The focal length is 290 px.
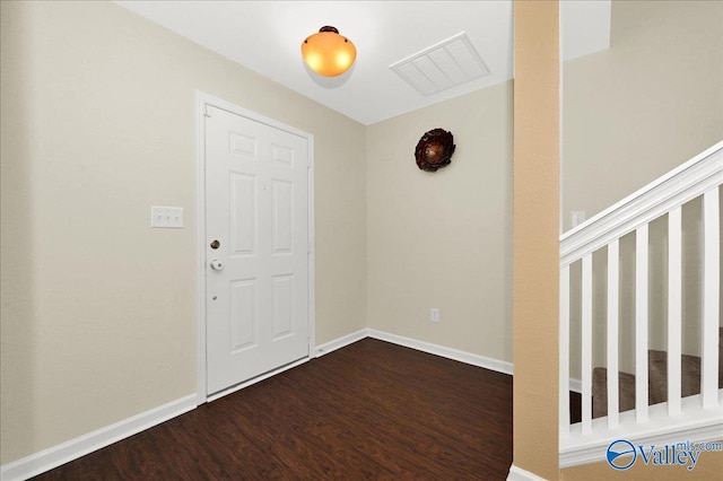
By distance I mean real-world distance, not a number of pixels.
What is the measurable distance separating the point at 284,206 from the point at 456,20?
1767 mm

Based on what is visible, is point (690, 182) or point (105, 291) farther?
point (105, 291)

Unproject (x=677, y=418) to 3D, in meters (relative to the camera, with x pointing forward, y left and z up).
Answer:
(1.03, -1.11, -0.62)

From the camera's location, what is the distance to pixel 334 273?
9.76 feet

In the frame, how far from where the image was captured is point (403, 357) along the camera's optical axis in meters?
2.73

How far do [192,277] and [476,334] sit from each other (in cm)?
230

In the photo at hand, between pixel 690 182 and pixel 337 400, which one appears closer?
pixel 690 182

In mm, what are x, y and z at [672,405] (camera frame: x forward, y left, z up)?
(1049, -1109, -590)

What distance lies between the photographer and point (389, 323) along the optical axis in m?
3.14

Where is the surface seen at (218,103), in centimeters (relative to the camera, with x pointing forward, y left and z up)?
(206, 100, 96)

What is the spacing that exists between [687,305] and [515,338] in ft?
4.43

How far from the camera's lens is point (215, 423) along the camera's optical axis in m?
1.75

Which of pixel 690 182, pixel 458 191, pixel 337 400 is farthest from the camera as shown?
pixel 458 191

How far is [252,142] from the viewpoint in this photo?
227cm

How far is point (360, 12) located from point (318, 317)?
7.72 ft

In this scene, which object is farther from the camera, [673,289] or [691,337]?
[691,337]

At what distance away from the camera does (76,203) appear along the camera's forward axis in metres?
1.52

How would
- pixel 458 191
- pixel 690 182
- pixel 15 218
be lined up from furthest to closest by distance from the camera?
pixel 458 191 > pixel 15 218 > pixel 690 182

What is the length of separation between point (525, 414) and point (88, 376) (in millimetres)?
2143

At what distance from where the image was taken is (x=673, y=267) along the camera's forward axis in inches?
40.6

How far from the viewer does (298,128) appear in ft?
8.57

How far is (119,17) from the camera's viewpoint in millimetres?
1660

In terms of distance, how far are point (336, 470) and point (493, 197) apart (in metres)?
2.20
